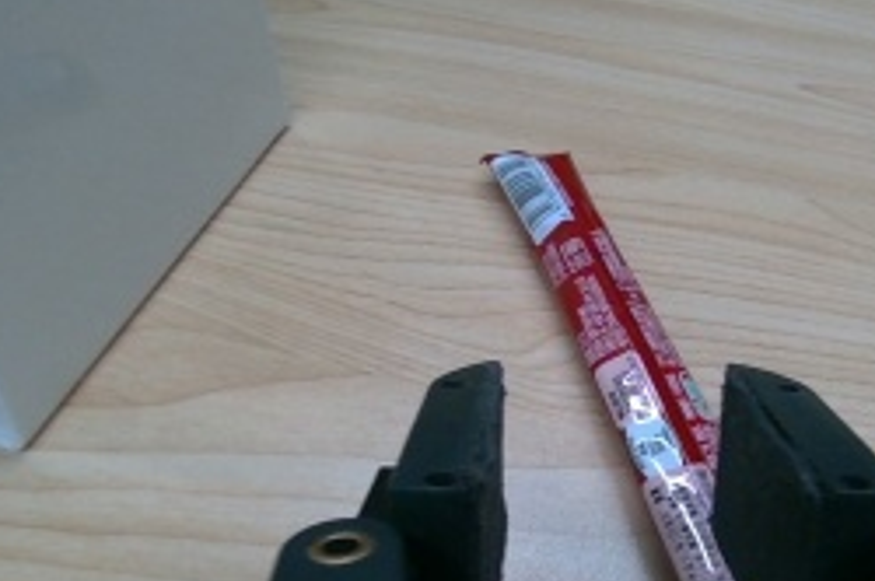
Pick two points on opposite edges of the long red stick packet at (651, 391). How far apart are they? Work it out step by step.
Actual size ≈ 1.9 cm
Edges: (612, 410), (688, 375)
Size in the image = √((688 - 612)² + (410 - 375)²) = 84 px
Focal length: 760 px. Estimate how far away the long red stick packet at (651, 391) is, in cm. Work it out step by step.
Depth = focal length × actual size / size in the image = 760 × 1.9 / 84 = 17.2 cm
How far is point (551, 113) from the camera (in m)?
0.241
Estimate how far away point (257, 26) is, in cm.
20.4
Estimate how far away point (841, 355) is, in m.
0.185
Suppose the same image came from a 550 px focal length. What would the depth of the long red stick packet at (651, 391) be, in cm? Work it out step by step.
Depth = focal length × actual size / size in the image = 550 × 1.9 / 84 = 12.4 cm
